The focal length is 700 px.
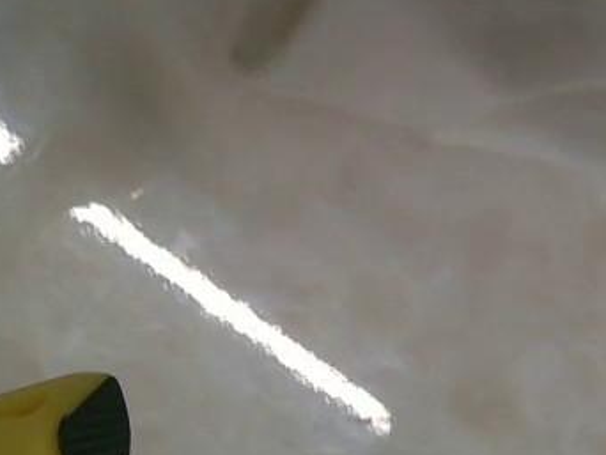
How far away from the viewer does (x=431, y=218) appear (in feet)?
0.484

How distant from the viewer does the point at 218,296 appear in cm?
14.9

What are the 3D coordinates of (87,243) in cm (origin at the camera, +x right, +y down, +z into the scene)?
(-4.1, 0.3, 14.0)

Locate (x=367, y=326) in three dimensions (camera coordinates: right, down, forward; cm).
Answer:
(1.5, 2.2, 15.8)

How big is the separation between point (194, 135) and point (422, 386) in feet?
0.267

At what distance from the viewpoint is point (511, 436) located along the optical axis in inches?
7.04

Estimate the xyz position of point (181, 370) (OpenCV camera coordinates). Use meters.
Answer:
(-0.026, 0.030, 0.156)

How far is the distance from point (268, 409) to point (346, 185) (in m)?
0.057

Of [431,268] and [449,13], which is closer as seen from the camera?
[449,13]

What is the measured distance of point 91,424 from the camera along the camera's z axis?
8.9cm

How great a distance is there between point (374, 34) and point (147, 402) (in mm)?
92

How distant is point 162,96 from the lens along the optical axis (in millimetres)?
129

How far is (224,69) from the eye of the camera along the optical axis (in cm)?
12.8

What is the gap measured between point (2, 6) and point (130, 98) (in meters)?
0.025

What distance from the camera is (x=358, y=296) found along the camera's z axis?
0.154 m

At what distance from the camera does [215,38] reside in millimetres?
125

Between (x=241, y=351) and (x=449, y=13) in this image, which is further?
(x=241, y=351)

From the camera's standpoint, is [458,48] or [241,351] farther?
[241,351]

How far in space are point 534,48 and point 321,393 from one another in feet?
0.295

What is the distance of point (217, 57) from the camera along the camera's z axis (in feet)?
0.416

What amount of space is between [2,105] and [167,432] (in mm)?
80
